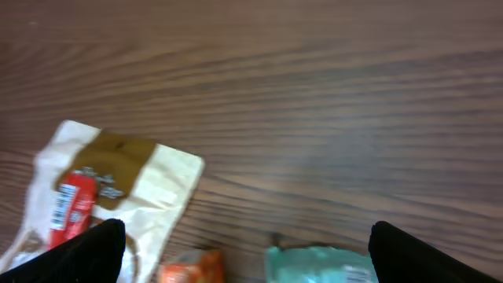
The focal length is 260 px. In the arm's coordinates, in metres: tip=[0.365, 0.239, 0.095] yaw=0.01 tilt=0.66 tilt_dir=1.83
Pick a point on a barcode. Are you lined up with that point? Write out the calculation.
Barcode: pixel (67, 192)
Spot straight below the gripper: (274, 213)
Offset right in the image ≈ -0.158 m
Offset up in the image ≈ 0.014 m
Image right, in the arm's axes = (cos(yaw), sin(yaw)) = (cos(0.01), sin(0.01)) = (1.000, 0.010)
Image up, in the arm's axes = (-sin(yaw), cos(yaw)) = (-0.010, 1.000)
Move = offset right * image right + offset up * image up = -0.158 * (1.000, 0.010) + 0.014 * (-0.010, 1.000) = (-0.158, 0.012) m
Goal = tip + move = (0.365, 0.239) + (-0.158, 0.012) = (0.207, 0.251) m
Distance to move = sqrt((-0.158)^2 + 0.012^2) = 0.158 m
Lined up (within 0.02 m)? 0.158 >= 0.02, so no
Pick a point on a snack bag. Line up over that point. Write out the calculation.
Snack bag: pixel (147, 173)
Spot straight below the gripper: (274, 213)
Offset right in the image ≈ -0.102 m
Offset up in the image ≈ 0.029 m
Image right, in the arm's axes = (cos(yaw), sin(yaw)) = (cos(0.01), sin(0.01)) = (1.000, 0.010)
Image up, in the arm's axes = (-sin(yaw), cos(yaw)) = (-0.010, 1.000)
Move = offset right * image right + offset up * image up = -0.102 * (1.000, 0.010) + 0.029 * (-0.010, 1.000) = (-0.102, 0.028) m
Goal = tip + move = (0.365, 0.239) + (-0.102, 0.028) = (0.263, 0.267) m
Distance to move = sqrt((-0.102)^2 + 0.028^2) = 0.106 m
Lined up before moving (within 0.02 m)? 0.106 >= 0.02, so no
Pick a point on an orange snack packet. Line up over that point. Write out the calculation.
Orange snack packet: pixel (196, 267)
Spot straight below the gripper: (274, 213)
Offset right in the image ≈ -0.042 m
Offset up in the image ≈ -0.030 m
Image right, in the arm's axes = (cos(yaw), sin(yaw)) = (cos(0.01), sin(0.01)) = (1.000, 0.010)
Image up, in the arm's axes = (-sin(yaw), cos(yaw)) = (-0.010, 1.000)
Move = offset right * image right + offset up * image up = -0.042 * (1.000, 0.010) + (-0.030) * (-0.010, 1.000) = (-0.042, -0.030) m
Goal = tip + move = (0.365, 0.239) + (-0.042, -0.030) = (0.323, 0.209) m
Distance to move = sqrt((-0.042)^2 + (-0.030)^2) = 0.052 m
Lined up before moving (within 0.02 m)? 0.052 >= 0.02, so no
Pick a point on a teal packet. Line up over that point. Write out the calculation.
Teal packet: pixel (311, 264)
Spot straight below the gripper: (274, 213)
Offset right in the image ≈ 0.026 m
Offset up in the image ≈ -0.031 m
Image right, in the arm's axes = (cos(yaw), sin(yaw)) = (cos(0.01), sin(0.01)) = (1.000, 0.010)
Image up, in the arm's axes = (-sin(yaw), cos(yaw)) = (-0.010, 1.000)
Move = offset right * image right + offset up * image up = 0.026 * (1.000, 0.010) + (-0.031) * (-0.010, 1.000) = (0.026, -0.031) m
Goal = tip + move = (0.365, 0.239) + (0.026, -0.031) = (0.391, 0.208) m
Distance to move = sqrt(0.026^2 + (-0.031)^2) = 0.040 m
Lined up before moving (within 0.02 m)? 0.040 >= 0.02, so no
